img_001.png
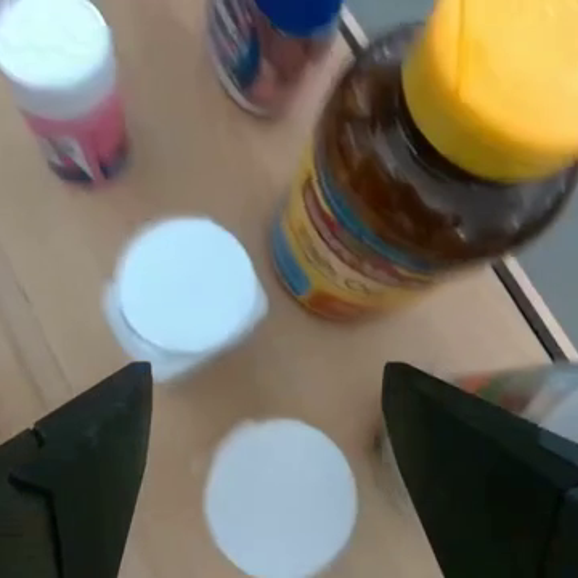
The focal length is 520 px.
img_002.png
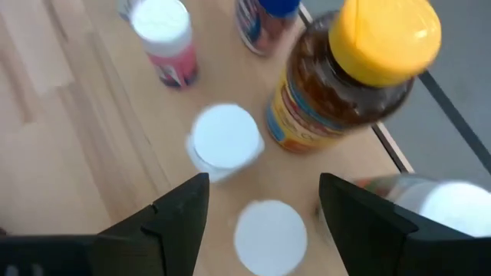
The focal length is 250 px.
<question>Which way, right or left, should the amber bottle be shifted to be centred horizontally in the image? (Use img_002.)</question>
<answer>Left</answer>
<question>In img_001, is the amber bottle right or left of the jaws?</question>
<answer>Right</answer>
